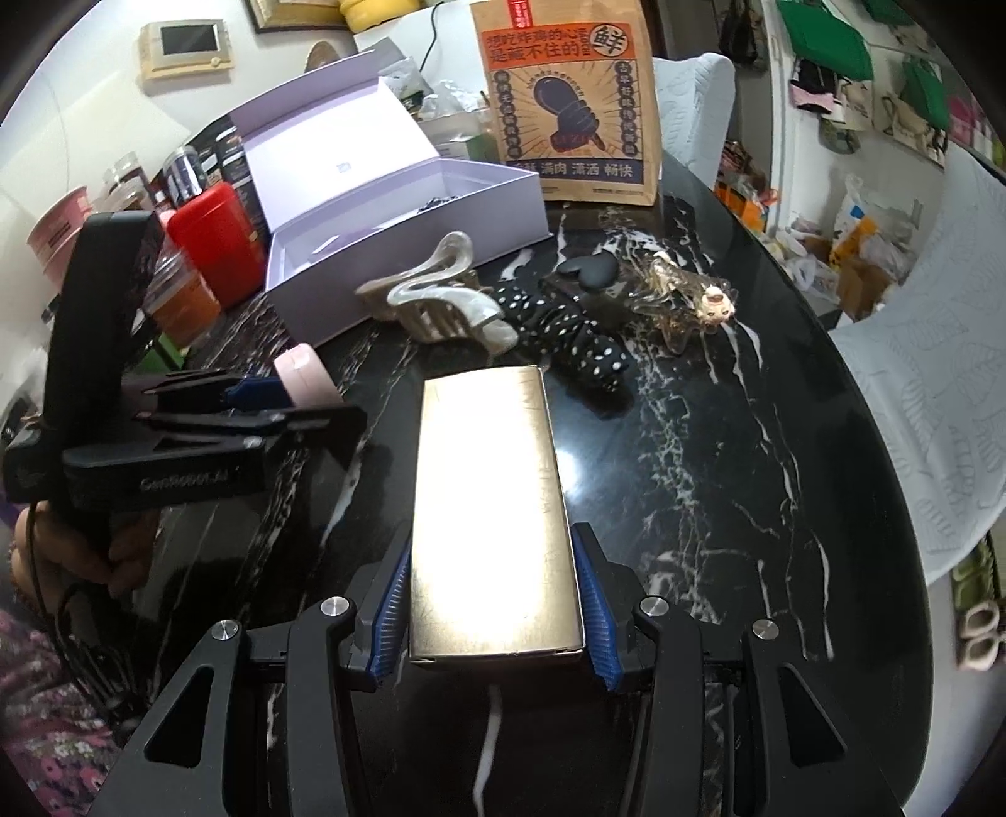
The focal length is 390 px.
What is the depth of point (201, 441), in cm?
10.8
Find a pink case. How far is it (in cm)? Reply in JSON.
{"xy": [305, 378], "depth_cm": 16.2}
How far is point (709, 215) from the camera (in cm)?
28.5
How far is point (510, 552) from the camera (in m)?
0.095
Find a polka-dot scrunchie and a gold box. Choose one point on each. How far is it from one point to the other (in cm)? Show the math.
Polka-dot scrunchie: at (550, 327), depth ≈ 17.8 cm
Gold box: at (494, 574), depth ≈ 9.2 cm
Offset across the image ≈ 8.8 cm
Depth offset = 17.8 - 9.2 = 8.6 cm
Straight-line distance = √(offset across the image² + depth offset²) = √(8.8² + 8.6²) = 12.3 cm
